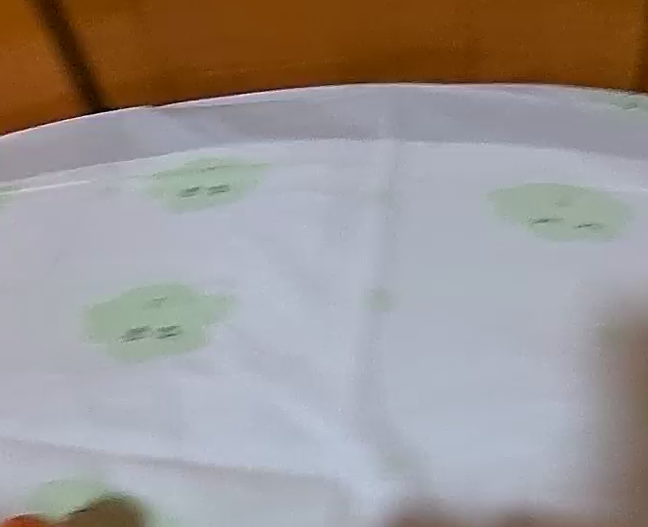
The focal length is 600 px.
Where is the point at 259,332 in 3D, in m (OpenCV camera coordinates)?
(-0.026, 0.027, 0.239)

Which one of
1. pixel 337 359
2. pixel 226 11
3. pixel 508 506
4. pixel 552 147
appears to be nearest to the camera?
pixel 508 506

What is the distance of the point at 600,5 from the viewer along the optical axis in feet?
1.048

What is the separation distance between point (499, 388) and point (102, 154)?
279mm

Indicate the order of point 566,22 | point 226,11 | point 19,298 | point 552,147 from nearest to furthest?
point 19,298 < point 552,147 < point 566,22 < point 226,11

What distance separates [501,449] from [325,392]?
66 mm

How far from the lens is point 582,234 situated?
26.0 cm

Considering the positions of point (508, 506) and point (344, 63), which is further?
point (344, 63)

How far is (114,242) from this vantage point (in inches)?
11.65

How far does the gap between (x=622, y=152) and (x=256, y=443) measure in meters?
0.250

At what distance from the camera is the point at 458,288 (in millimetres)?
243

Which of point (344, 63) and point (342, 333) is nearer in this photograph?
point (342, 333)

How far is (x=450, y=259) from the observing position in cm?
25.6

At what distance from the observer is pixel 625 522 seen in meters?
0.165

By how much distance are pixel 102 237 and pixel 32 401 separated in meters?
0.101

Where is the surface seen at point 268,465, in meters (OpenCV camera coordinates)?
(-0.019, 0.068, 0.196)

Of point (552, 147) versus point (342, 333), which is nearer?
point (342, 333)

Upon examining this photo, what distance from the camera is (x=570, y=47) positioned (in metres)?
0.345

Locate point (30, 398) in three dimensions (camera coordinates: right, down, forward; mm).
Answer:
(-126, 52, 232)

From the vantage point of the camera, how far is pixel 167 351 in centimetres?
23.9

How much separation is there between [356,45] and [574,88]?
13.8 cm

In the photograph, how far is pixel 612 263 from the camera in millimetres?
246

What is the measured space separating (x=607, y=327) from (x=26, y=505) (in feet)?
0.782
